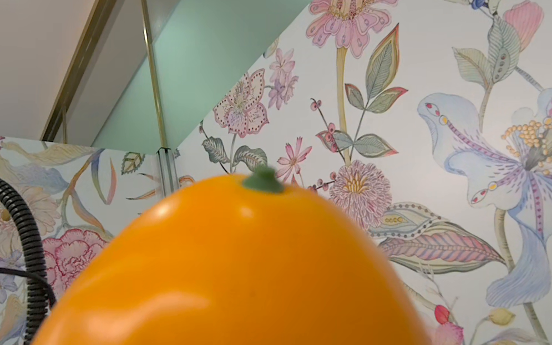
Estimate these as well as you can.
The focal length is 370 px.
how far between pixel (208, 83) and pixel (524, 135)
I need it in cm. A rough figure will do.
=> 80 cm
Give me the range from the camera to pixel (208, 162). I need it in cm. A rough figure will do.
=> 83 cm
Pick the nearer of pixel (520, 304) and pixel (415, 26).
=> pixel (520, 304)
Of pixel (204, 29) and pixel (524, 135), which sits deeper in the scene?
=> pixel (204, 29)
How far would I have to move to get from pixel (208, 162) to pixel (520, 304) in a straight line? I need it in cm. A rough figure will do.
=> 61 cm
